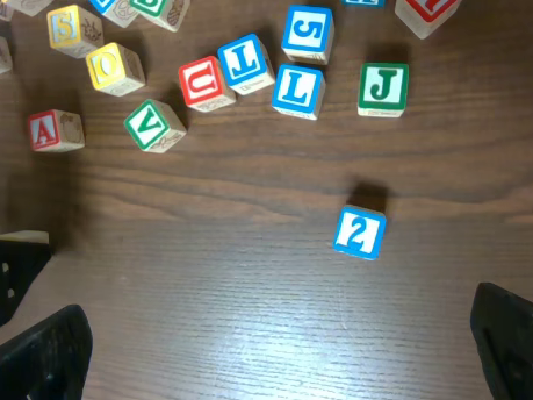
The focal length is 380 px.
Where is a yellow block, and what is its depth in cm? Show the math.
Pixel: (105, 63)
Endpoints: (100, 49), (111, 83)
Size in the image = √((111 − 100)² + (83 − 49)²) = 36 px
True size ≈ 2.9 cm
Distance from the camera = focal length × true size ÷ size in the image = 380 × 2.9 ÷ 36 = 30.6 cm
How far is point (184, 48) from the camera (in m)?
0.31
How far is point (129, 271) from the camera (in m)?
0.33
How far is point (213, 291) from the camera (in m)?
0.31
